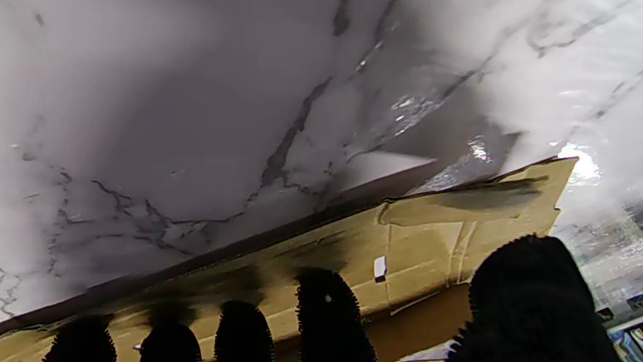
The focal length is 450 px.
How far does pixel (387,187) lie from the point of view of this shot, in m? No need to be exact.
0.13
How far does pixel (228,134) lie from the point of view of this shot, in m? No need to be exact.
0.09
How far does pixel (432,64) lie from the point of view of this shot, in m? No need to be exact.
0.09
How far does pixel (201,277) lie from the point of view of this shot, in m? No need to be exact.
0.12
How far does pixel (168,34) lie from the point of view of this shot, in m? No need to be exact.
0.06
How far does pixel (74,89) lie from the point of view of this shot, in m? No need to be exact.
0.07
